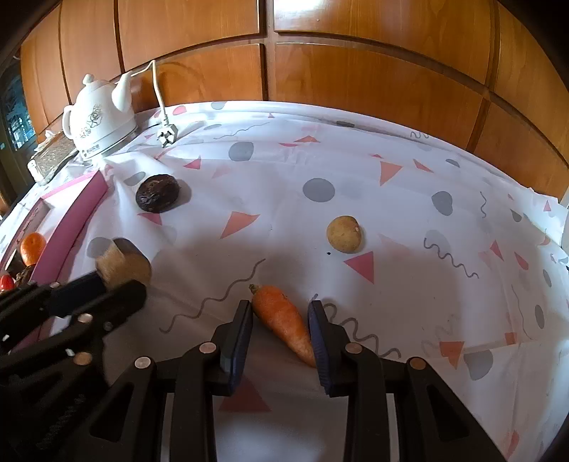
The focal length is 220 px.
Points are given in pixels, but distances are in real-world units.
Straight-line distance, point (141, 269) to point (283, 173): 6.3 inches.
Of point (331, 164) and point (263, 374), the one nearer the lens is point (263, 374).
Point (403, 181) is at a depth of 7.7 inches.
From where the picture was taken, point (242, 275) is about 5.7 inches away.
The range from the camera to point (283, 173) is 8.5 inches.
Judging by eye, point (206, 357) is 2.8 inches from the camera.
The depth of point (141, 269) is 4.5 inches.
